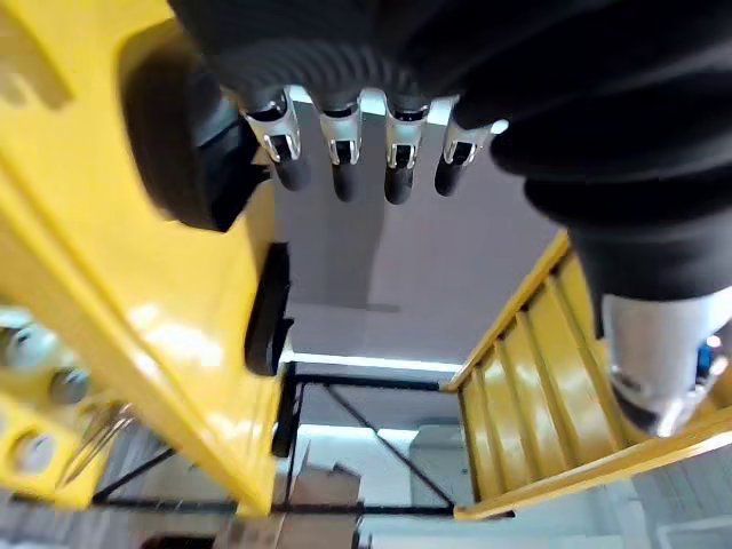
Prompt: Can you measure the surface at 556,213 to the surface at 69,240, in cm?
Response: The distance is about 21.2cm.

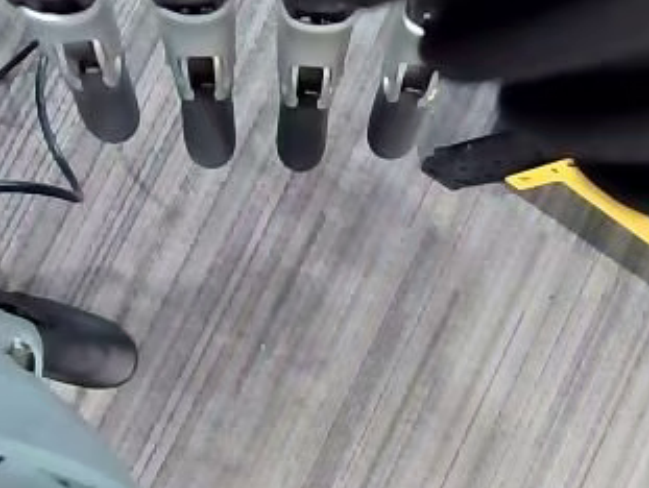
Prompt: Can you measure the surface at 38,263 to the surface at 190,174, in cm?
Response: The distance is about 16.5cm.

